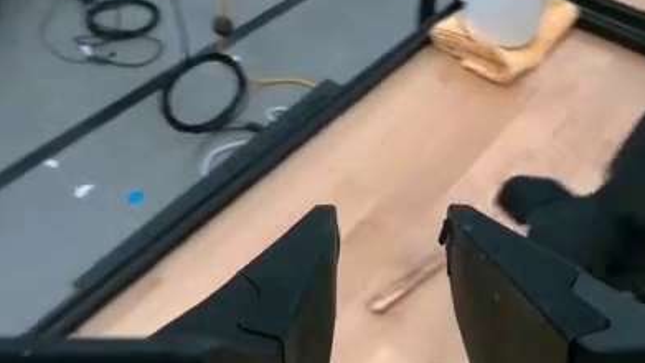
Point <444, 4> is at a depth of 78 centimeters.
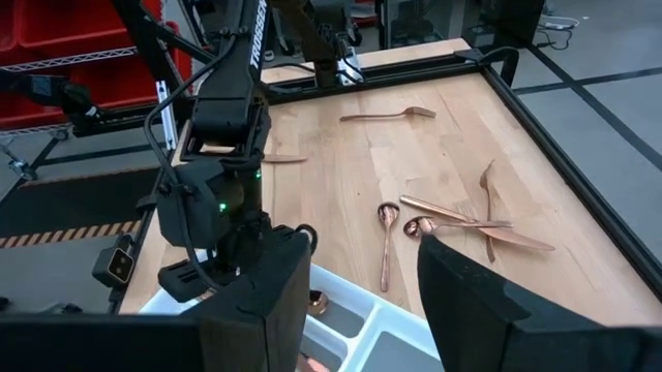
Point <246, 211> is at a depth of 37 centimeters.
